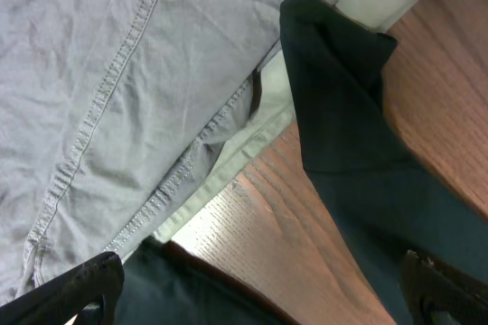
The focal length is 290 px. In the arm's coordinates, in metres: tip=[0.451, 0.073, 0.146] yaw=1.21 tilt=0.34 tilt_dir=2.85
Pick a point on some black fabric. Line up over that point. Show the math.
Black fabric: at (397, 212)
Spot straight below the gripper: (265, 181)
Error right in the image ≈ 0.112 m
Error up in the image ≈ -0.024 m
Image right, in the arm's axes = (cos(yaw), sin(yaw)) = (cos(1.21), sin(1.21)) = (0.353, 0.936)
Image up, in the arm's axes = (-sin(yaw), cos(yaw)) = (-0.936, 0.353)
Move = error right × image right + error up × image up = 0.112 × (0.353, 0.936) + (-0.024) × (-0.936, 0.353) = (0.062, 0.096) m
New position = tip + move = (0.451, 0.073) + (0.062, 0.096) = (0.513, 0.169) m
Length of the move = √(0.062² + 0.096²) = 0.114 m
Lined up before moving (within 0.02 m)? 0.114 ≥ 0.02, so no
